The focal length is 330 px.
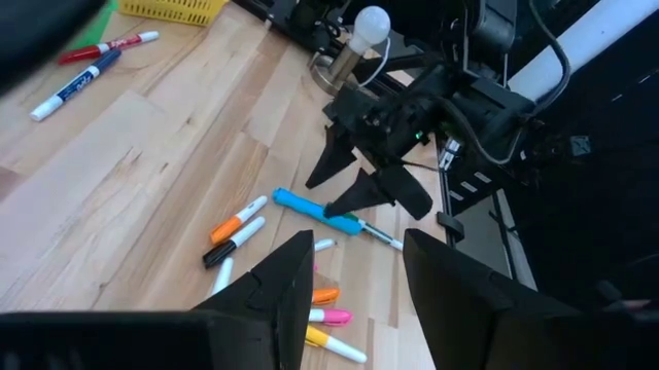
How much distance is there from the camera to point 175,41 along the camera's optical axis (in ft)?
1.53

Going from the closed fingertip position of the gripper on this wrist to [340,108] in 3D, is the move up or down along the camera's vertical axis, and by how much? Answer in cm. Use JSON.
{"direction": "up", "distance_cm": 9.9}

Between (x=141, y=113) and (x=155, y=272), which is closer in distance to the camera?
(x=155, y=272)

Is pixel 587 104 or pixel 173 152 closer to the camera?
pixel 173 152

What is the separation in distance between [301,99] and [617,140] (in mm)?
2487

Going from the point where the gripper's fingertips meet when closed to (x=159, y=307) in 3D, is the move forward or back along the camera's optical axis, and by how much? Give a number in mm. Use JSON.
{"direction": "forward", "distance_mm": 167}

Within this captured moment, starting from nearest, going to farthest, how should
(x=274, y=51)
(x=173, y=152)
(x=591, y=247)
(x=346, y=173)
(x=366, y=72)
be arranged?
(x=173, y=152) < (x=346, y=173) < (x=274, y=51) < (x=366, y=72) < (x=591, y=247)

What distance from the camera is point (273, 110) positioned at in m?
0.49

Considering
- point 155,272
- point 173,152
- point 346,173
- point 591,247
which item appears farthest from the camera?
point 591,247

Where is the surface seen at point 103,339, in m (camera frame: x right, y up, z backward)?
(-0.025, -0.017, -0.036)

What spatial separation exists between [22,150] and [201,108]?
0.18m

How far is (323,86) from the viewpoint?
59.5cm

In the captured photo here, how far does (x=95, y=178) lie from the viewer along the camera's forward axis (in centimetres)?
30.7

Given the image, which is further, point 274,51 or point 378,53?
point 378,53

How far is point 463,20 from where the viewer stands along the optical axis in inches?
12.31

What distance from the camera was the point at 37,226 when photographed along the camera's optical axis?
264 millimetres

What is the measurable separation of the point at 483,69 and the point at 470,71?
0.03 metres

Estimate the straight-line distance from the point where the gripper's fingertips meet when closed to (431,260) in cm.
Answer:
3.0

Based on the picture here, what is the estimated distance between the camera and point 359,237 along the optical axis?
17.52 inches

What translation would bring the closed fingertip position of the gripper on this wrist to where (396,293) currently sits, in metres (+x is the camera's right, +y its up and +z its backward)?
(0.073, -0.116, -0.315)

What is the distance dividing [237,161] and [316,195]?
0.365ft

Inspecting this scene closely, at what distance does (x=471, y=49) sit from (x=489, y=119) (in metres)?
0.08

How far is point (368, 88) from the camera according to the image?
68.6 cm

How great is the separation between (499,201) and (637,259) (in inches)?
39.33

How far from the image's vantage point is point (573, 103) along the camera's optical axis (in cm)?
256.3

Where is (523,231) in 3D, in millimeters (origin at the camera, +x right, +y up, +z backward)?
(1428, -326, -2464)

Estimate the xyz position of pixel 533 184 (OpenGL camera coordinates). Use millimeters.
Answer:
(484, 9, -792)
